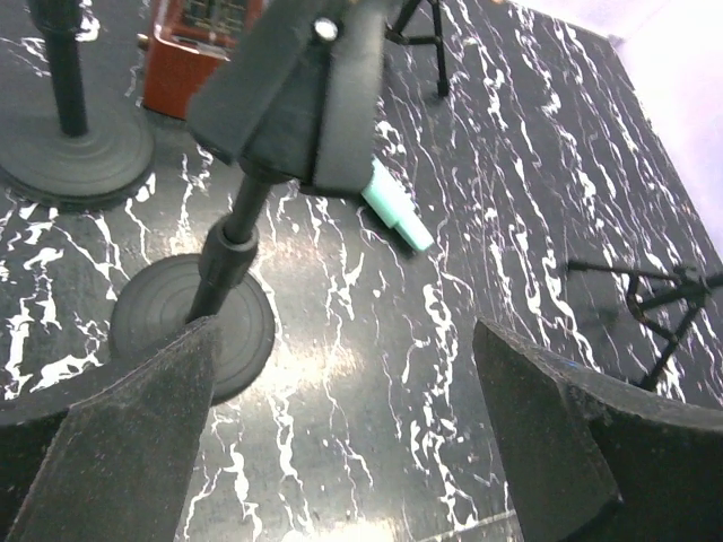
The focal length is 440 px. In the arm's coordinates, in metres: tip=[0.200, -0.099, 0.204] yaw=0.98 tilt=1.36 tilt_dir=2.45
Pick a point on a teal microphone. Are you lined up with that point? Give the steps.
Teal microphone: pixel (398, 217)
Spot straight below the gripper: (230, 412)
Gap right in the picture ≈ 0.122 m
Gap up in the picture ≈ 0.177 m
Picture right, in the arm's axes = (cos(yaw), sin(yaw)) = (cos(0.98), sin(0.98)) = (0.557, 0.830)
Picture up, in the arm's axes = (-sin(yaw), cos(yaw)) = (-0.830, 0.557)
Move = gap right * picture right + gap up * picture up = 0.122 * (0.557, 0.830) + 0.177 * (-0.830, 0.557) = (-0.079, 0.200) m
Target = tip + move = (0.200, -0.099) + (-0.079, 0.200) = (0.121, 0.101) m
Length of the move = sqrt((-0.079)^2 + 0.200^2) = 0.215 m
Lined up (within 0.02 m)? 0.215 >= 0.02, so no
